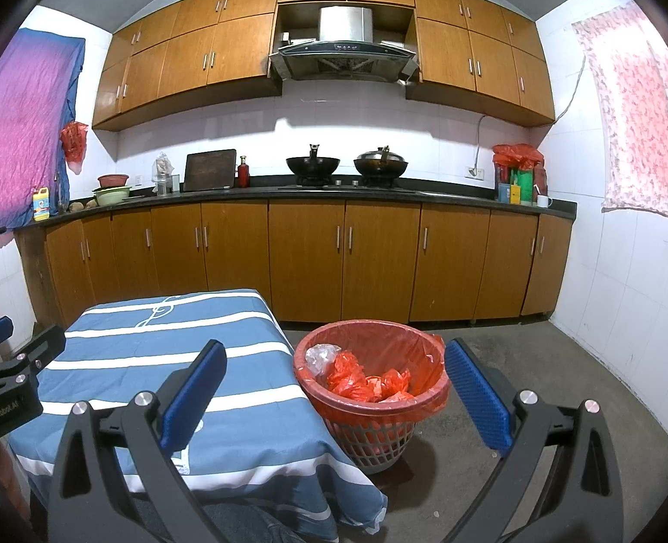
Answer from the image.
(1) Guess how far the spot at (401, 250) is from the lens.
(a) 0.4 meters
(b) 0.2 meters
(c) 0.7 meters
(d) 1.3 meters
Solution: (d) 1.3 meters
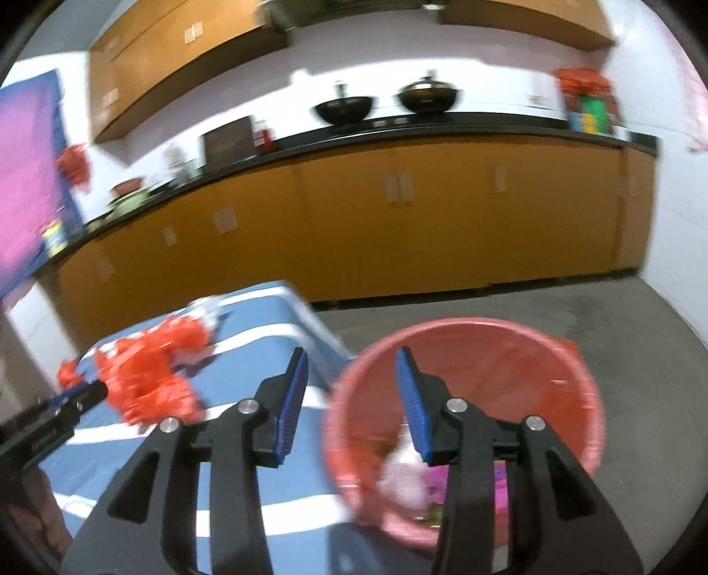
(2) Guess how far the spot at (421, 181) is from the lens.
(a) 0.5 meters
(b) 1.0 meters
(c) 1.8 meters
Solution: (b) 1.0 meters
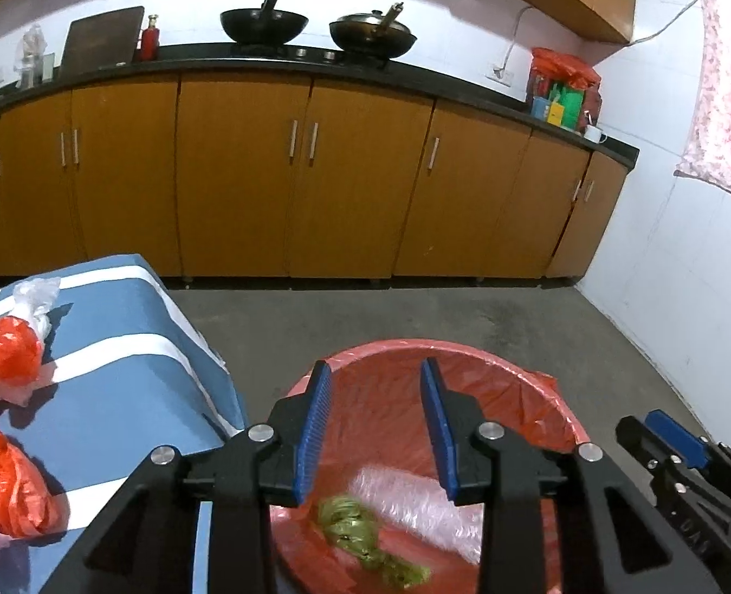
(3) Guess how far the spot at (516, 326) is from the lens.
(a) 0.4 meters
(b) 0.7 meters
(c) 0.2 meters
(d) 1.2 meters
Solution: (d) 1.2 meters
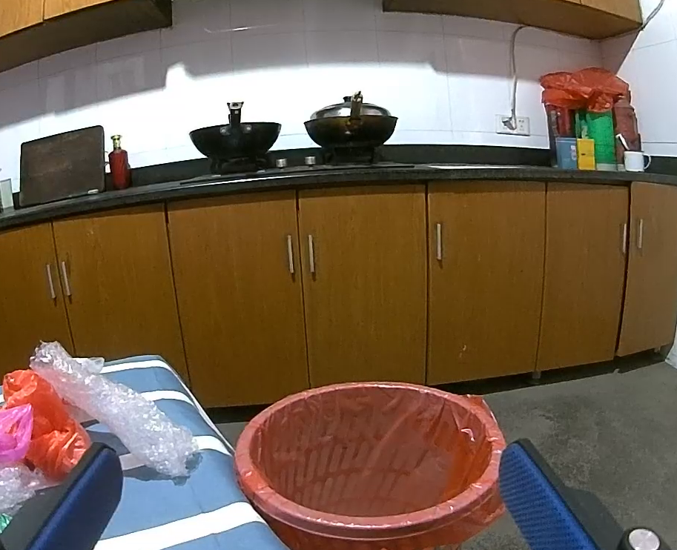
(4) Guess how far the spot at (497, 322) is from the lens.
(a) 1.4 meters
(b) 2.4 meters
Solution: (a) 1.4 meters
